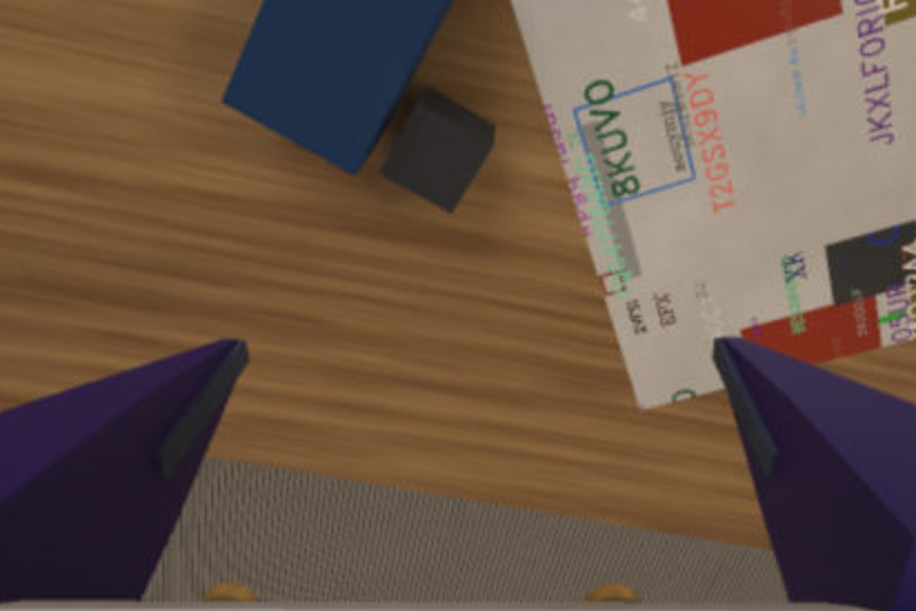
<question>Is the block @ (439,149) located on the left relative to the gripper in this image? Yes or no?</question>
<answer>yes</answer>
<question>Give the horizontal offset in the image from the fingertips to the block @ (350,7). No need to be exact. Tell me briefly.</question>
<answer>Just about 42 mm left.</answer>
<question>Is the arm lined up on point (501,5), give or take 27 mm? Yes or no?</question>
<answer>no</answer>
<question>What's the straight-line gap from fingertip to the sheet of paper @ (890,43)? No need to be exact. Answer in a sentence.</question>
<answer>The fingertips are 193 mm from the sheet of paper.</answer>
